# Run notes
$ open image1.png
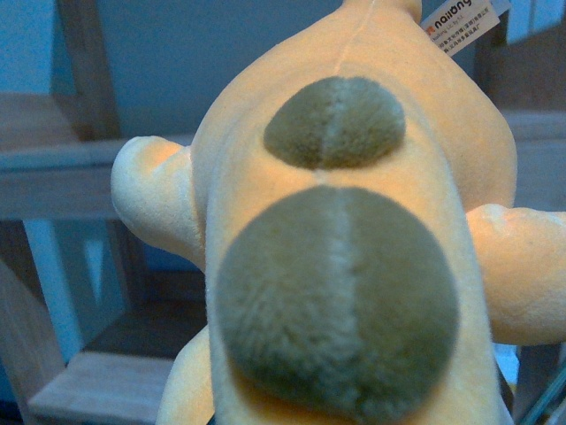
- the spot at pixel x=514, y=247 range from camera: 3.7 inches
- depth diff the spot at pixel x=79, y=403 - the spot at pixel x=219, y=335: 16.8 inches
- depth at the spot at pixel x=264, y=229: 2.4 inches
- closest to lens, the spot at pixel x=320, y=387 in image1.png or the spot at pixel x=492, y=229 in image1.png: The spot at pixel x=320, y=387 in image1.png
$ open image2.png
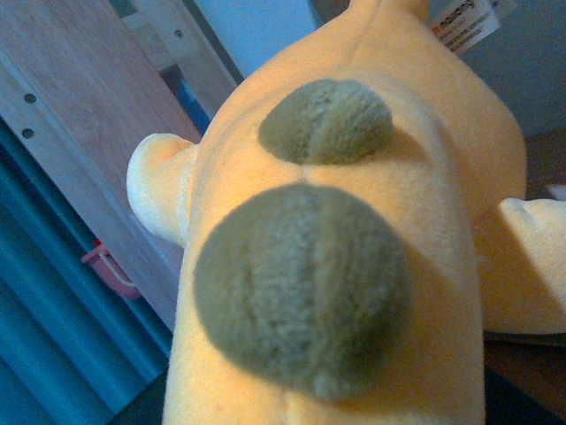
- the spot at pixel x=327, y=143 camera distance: 2.4 inches
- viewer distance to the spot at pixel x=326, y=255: 2.3 inches
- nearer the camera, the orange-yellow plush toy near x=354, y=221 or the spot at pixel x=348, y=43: The orange-yellow plush toy near x=354, y=221
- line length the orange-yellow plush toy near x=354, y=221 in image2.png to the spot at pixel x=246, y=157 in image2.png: 1.0 inches
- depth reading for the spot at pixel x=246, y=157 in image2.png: 2.7 inches
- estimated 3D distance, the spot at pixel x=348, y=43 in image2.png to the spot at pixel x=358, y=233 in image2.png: 3.2 inches
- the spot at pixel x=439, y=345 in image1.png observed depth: 2.2 inches
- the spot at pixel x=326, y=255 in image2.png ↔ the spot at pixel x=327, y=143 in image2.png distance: 0.8 inches
